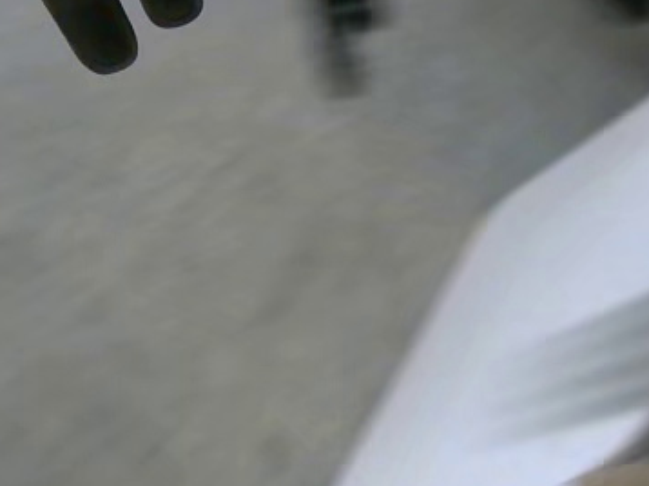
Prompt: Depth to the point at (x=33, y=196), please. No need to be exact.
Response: About 0.71 m.

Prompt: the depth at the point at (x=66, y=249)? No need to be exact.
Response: About 0.71 m.

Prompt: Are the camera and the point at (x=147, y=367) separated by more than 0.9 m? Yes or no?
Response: No.

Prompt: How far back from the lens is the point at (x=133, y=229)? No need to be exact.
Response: About 0.74 m.

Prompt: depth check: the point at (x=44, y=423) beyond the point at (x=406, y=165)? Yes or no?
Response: No.

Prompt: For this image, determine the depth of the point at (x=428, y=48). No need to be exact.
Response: About 1.03 m.

